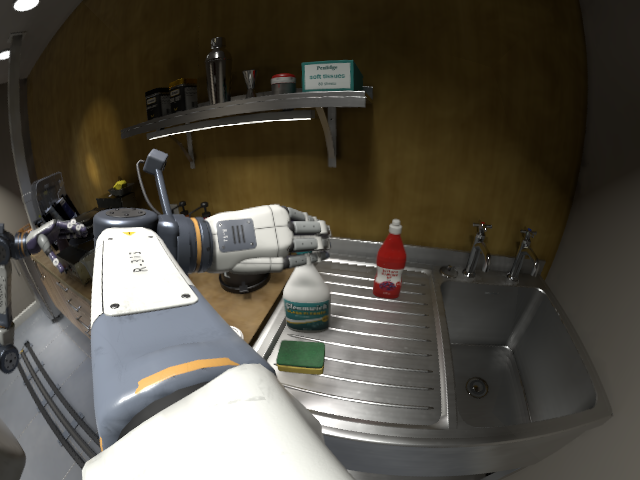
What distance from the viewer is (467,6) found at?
1.386ft

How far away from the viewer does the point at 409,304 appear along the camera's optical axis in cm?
65.1

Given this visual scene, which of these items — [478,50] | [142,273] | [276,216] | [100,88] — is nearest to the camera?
[142,273]

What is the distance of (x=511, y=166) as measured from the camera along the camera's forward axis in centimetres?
60.7

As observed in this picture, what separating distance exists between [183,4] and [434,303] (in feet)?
4.54

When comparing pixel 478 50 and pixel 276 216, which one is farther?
pixel 478 50

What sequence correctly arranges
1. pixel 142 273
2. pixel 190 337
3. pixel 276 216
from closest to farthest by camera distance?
pixel 190 337 → pixel 142 273 → pixel 276 216

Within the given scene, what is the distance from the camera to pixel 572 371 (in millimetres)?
377

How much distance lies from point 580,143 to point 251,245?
1.01 metres

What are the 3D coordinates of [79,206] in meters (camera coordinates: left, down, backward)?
(1.830, -0.255, -1.315)

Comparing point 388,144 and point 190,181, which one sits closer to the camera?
point 388,144

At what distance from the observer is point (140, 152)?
93.8 cm

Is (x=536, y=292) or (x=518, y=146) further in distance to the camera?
(x=536, y=292)

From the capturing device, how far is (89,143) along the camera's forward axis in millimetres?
1013

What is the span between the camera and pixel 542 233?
65.5 centimetres

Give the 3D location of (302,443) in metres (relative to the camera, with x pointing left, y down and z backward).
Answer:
(0.003, 0.039, -0.038)

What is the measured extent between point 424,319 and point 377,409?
283mm

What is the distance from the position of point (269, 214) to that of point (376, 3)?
72.3 centimetres

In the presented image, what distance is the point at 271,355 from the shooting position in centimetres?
51.3

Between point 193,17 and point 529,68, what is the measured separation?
1.15m

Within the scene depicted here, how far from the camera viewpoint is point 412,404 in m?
0.39

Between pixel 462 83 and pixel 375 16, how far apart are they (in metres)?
0.32

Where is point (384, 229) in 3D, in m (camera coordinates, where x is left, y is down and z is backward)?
(-0.212, -0.034, -0.819)
